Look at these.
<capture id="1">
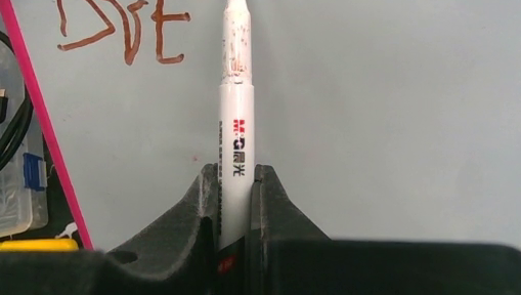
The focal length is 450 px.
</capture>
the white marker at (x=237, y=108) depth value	5 inches
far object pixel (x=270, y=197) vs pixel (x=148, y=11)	pixel (x=148, y=11)
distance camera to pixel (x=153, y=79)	7 inches
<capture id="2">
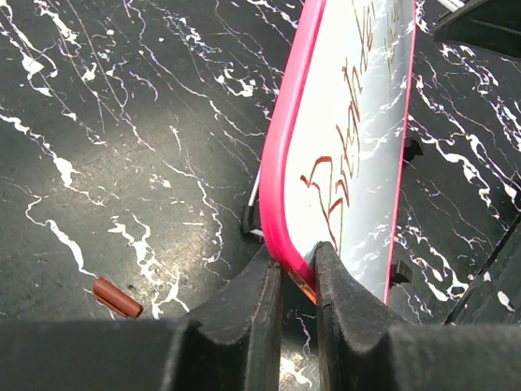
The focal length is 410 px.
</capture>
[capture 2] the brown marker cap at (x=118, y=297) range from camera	13 inches
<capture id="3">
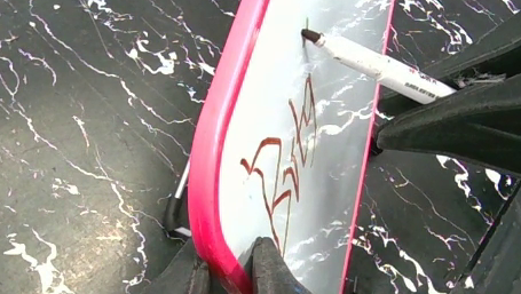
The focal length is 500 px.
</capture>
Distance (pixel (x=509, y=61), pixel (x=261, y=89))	4 inches
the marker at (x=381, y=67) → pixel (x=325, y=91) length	1 inch
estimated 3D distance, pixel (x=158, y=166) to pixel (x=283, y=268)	11 inches
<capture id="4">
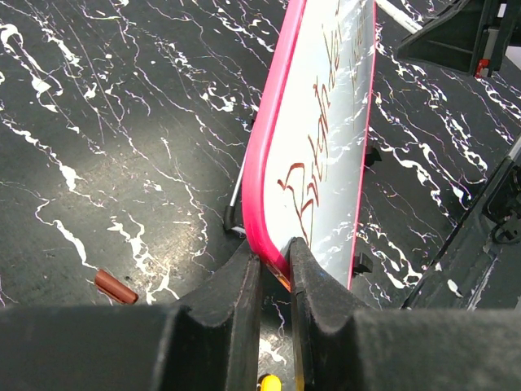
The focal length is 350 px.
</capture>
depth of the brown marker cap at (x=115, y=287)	13 inches
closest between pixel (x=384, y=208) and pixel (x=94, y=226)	pixel (x=94, y=226)
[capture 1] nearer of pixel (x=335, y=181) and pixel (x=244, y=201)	pixel (x=244, y=201)
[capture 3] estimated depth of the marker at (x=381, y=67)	7 inches
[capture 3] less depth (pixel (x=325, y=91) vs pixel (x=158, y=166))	pixel (x=325, y=91)
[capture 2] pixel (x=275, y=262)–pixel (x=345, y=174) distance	3 inches
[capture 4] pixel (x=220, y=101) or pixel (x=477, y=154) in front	pixel (x=220, y=101)
